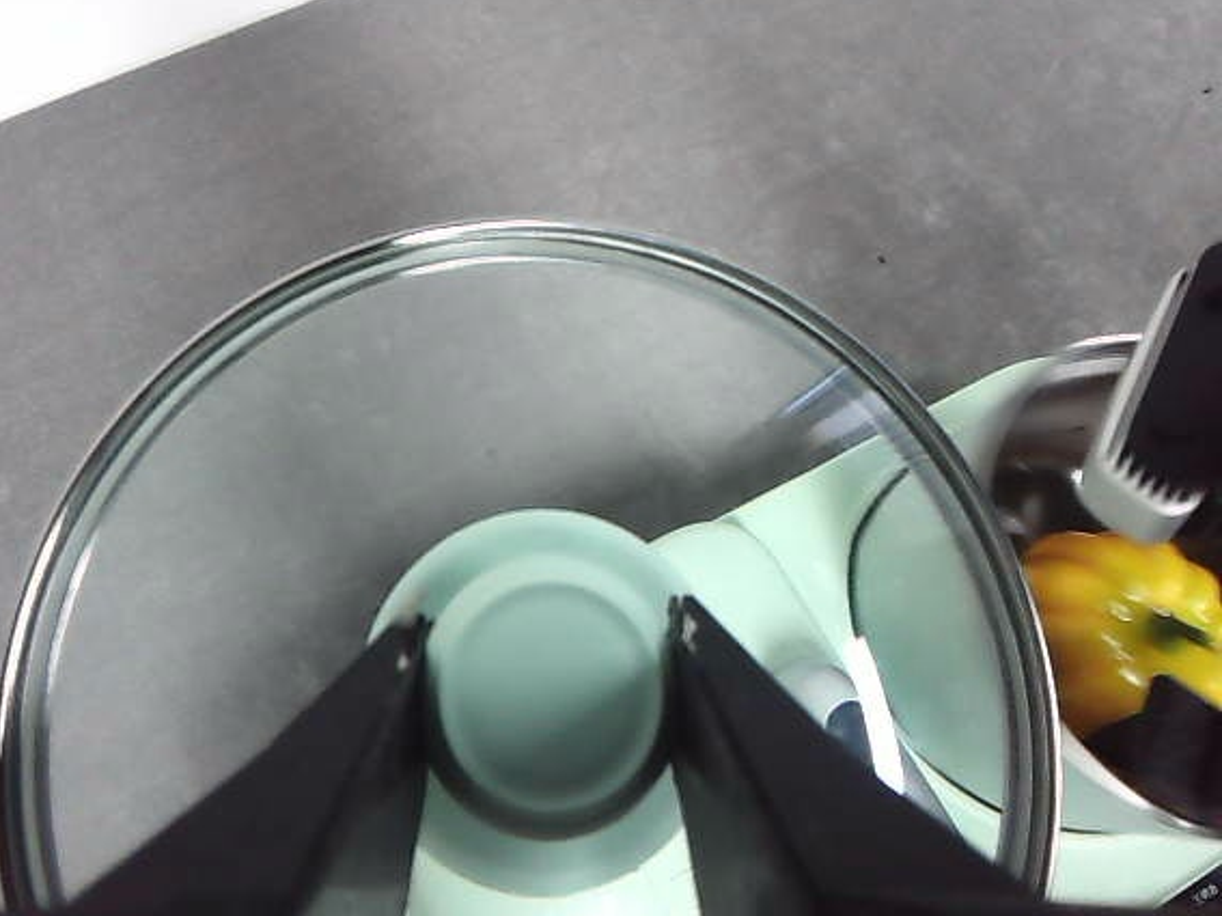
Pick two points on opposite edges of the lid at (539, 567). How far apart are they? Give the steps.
Physical span ≈ 14.8 cm
Endpoints: (35, 567), (1016, 567)
Span in the image = 1016 - 35 = 981 px
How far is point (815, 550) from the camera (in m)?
0.370
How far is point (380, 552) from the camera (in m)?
0.445
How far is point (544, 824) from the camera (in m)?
0.102
